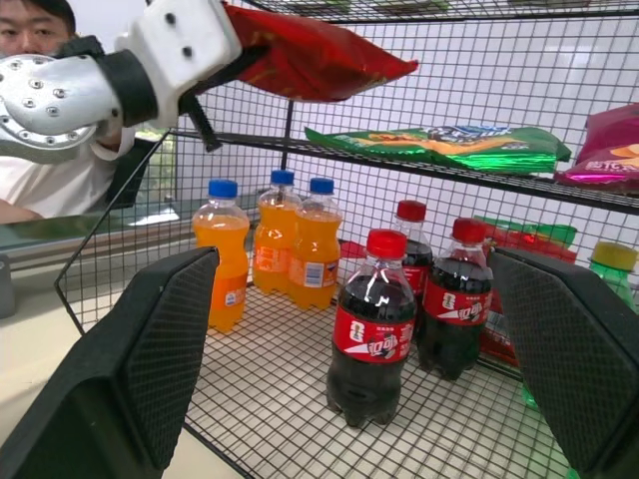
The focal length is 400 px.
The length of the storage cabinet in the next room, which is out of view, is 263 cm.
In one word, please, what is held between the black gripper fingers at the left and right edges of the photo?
Nothing
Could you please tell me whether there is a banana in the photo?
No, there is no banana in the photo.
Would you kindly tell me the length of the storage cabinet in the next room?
The storage cabinet in the next room is 263 cm long.
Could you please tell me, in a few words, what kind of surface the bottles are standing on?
A black wire mesh shelf
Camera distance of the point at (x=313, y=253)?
about 0.478 metres
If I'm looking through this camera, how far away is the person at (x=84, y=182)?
about 0.925 metres
